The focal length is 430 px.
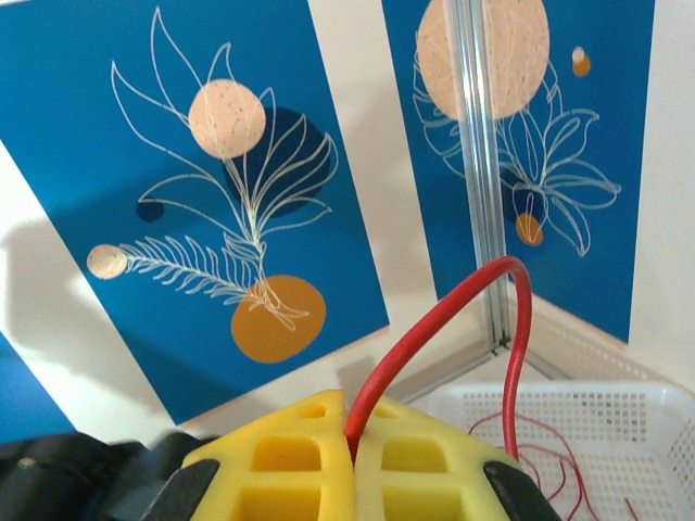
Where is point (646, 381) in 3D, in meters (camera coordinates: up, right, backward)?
(-0.170, 0.422, -0.592)

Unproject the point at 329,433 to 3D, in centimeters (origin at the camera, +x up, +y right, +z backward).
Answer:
(-2.9, -0.3, -7.2)

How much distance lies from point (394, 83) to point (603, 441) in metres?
0.619

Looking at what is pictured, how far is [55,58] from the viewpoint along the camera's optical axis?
1.596 feet

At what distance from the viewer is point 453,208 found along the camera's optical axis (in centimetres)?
77.5

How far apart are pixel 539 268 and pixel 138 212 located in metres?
0.646

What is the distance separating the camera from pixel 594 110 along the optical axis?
1.740 ft

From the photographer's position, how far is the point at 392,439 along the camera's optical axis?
71 mm

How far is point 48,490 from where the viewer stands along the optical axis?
25.6 centimetres

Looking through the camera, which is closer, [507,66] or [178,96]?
[178,96]

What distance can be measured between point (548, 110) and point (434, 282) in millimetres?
357

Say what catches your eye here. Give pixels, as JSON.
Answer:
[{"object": "red cable", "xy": [521, 337]}]

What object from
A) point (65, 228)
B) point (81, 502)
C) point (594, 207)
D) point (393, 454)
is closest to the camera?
point (393, 454)

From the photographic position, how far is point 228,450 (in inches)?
2.60

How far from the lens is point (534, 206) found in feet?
2.279

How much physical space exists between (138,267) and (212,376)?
0.221 m

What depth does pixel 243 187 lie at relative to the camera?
0.620m

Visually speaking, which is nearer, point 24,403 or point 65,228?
point 65,228
